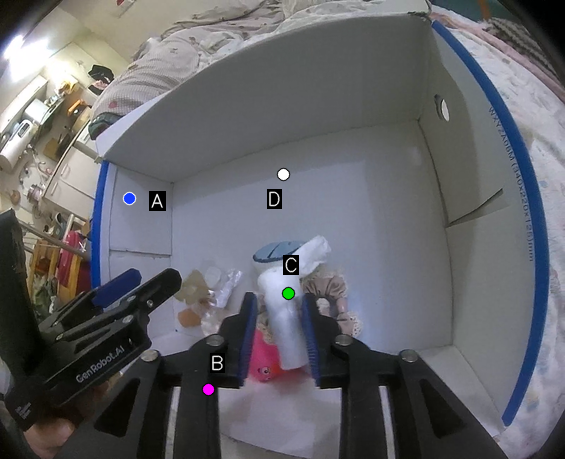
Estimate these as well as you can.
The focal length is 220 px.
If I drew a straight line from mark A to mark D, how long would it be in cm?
19.1
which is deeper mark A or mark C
mark A
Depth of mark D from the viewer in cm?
21.4
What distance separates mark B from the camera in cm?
5.2
